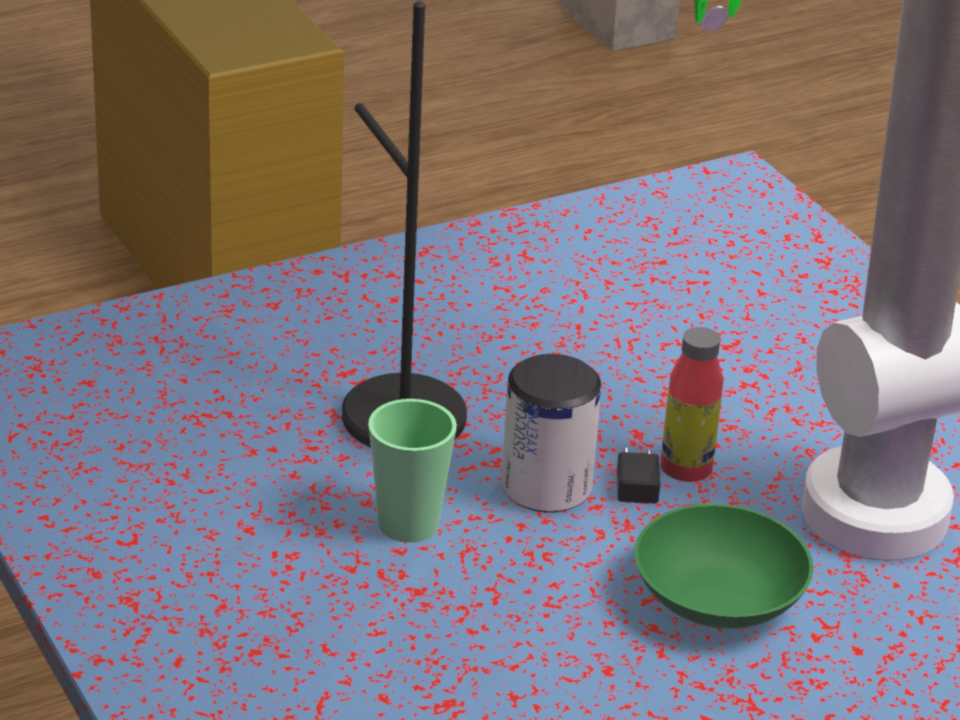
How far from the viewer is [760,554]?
1896 mm

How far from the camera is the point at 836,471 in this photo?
1.96m

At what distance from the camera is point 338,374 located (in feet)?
6.88

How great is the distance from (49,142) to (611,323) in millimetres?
1794

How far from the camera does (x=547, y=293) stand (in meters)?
2.22

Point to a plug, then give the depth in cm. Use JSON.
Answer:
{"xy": [638, 477], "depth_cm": 195.8}

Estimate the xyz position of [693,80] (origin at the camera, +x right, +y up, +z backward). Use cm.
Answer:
(35.6, 46.6, -404.3)

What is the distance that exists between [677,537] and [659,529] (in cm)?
1.9

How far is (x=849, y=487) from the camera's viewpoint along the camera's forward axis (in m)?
1.93

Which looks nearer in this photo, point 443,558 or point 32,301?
point 443,558

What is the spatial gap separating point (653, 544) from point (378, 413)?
0.777 ft

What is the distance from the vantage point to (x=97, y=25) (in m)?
3.39

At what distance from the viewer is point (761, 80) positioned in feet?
13.30

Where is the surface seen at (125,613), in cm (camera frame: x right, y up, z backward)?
(-26.7, -19.1, -182.4)

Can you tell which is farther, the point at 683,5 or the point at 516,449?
the point at 683,5

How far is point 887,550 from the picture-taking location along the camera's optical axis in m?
1.91

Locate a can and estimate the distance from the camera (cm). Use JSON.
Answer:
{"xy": [550, 432], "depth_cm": 190.1}

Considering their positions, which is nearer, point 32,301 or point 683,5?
point 32,301

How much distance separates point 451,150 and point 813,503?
1952 mm
